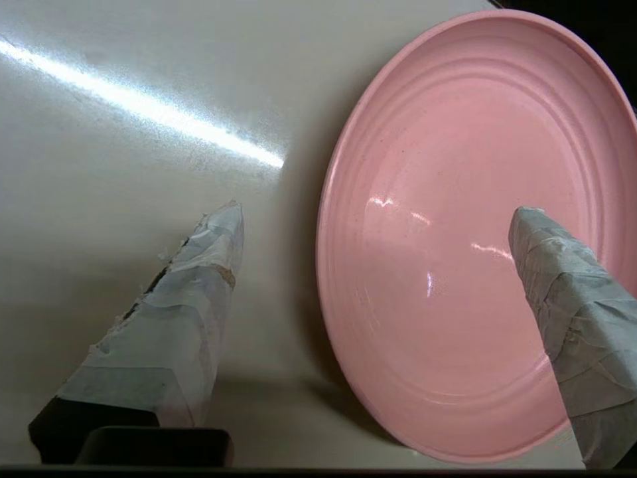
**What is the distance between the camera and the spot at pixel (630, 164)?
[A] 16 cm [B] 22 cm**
[B] 22 cm

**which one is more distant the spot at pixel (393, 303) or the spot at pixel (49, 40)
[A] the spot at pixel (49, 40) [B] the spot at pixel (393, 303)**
[B] the spot at pixel (393, 303)

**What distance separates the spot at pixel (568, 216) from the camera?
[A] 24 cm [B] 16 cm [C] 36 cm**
[A] 24 cm

